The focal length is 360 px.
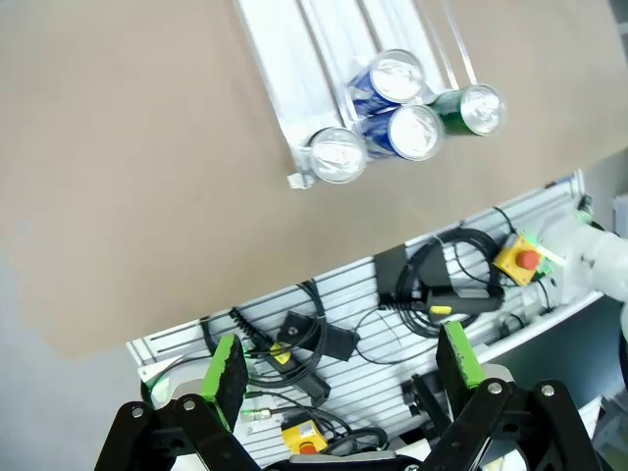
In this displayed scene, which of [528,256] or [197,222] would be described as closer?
[197,222]

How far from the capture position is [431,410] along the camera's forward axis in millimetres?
535

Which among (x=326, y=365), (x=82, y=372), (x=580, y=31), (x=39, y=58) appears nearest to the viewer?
(x=39, y=58)

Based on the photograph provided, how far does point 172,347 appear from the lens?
24.85 inches

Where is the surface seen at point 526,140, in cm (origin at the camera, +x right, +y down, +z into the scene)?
(32.3, -15.0, 46.0)

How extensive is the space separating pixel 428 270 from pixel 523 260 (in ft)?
0.596

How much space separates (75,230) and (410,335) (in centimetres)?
63.1

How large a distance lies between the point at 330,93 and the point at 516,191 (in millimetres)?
316

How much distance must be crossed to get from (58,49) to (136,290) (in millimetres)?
376

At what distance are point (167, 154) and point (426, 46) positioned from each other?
36.5cm

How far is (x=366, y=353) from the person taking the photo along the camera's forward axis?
68.7cm

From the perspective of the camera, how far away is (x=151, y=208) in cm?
43.4

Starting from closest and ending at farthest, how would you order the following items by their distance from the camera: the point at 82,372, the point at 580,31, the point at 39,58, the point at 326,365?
the point at 39,58
the point at 580,31
the point at 326,365
the point at 82,372

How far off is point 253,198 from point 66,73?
33.3cm

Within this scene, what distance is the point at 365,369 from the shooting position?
27.51 inches

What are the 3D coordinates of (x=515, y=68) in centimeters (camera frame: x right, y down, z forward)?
(30.1, -25.6, 42.8)

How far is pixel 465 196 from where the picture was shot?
0.473 metres

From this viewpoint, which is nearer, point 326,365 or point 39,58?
point 39,58

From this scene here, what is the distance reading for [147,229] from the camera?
0.440 m

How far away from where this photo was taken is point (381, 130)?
32.3 centimetres

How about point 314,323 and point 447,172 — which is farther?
point 314,323

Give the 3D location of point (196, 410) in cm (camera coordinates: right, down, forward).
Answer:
(-3.8, 5.6, 10.2)

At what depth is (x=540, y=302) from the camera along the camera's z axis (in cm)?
69.2
